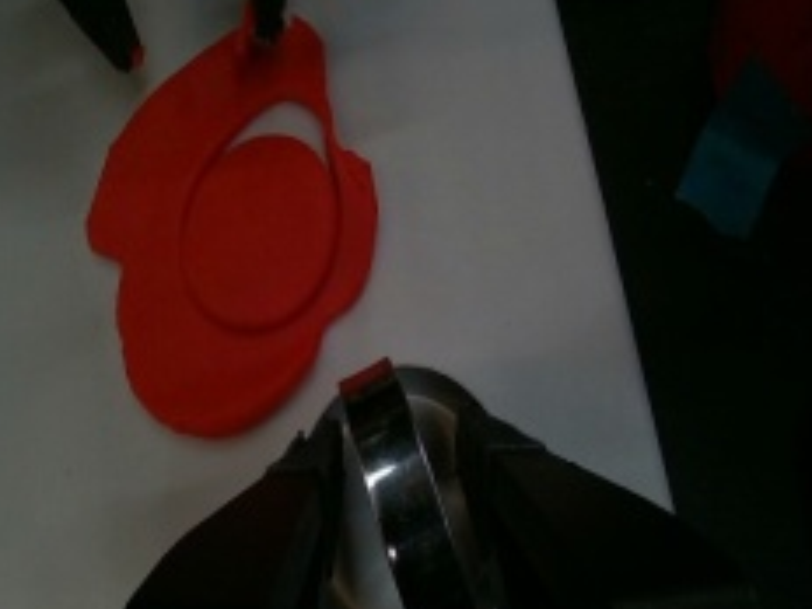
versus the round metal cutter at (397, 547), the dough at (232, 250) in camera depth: farther
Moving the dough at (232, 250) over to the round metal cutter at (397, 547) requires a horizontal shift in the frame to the right.
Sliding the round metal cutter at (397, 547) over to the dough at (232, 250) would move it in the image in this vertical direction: up.
